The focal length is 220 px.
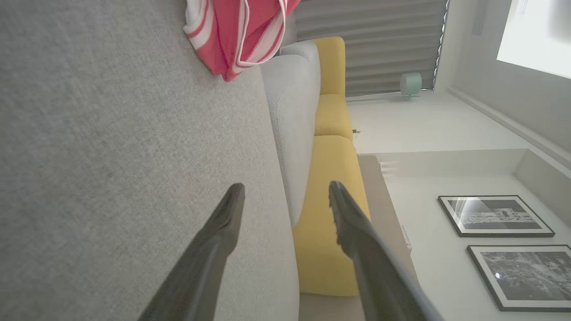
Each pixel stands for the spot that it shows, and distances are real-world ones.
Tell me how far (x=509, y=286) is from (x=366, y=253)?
5.502 ft

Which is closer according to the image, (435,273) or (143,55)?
(143,55)

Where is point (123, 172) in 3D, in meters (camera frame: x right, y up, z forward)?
(-0.090, -0.001, 0.120)

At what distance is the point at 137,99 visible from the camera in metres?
0.13

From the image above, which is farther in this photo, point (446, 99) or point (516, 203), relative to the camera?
point (446, 99)

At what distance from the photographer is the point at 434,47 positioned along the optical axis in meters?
3.03

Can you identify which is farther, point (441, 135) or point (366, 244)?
point (441, 135)

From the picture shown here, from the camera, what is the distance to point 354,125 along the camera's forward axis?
2624mm

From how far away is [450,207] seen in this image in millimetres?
1656

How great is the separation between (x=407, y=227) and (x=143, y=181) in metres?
1.76

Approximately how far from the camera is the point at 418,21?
2.91 m

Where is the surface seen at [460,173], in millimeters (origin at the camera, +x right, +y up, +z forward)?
(1645, -29, 2008)

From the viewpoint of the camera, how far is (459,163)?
6.449 ft

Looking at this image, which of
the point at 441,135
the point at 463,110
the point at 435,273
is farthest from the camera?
the point at 463,110

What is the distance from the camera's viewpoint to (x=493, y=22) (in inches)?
91.30

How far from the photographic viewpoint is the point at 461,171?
2.00 meters

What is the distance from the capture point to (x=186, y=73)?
16.9cm

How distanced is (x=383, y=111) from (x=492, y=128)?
115.9 cm

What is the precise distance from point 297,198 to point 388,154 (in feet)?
4.89

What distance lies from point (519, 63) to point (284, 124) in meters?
2.81

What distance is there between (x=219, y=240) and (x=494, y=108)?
3585mm

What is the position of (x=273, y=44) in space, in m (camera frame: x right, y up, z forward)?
(-0.012, 0.124, 0.213)

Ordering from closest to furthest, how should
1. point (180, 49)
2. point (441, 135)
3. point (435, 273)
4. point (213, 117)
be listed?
1. point (180, 49)
2. point (213, 117)
3. point (435, 273)
4. point (441, 135)
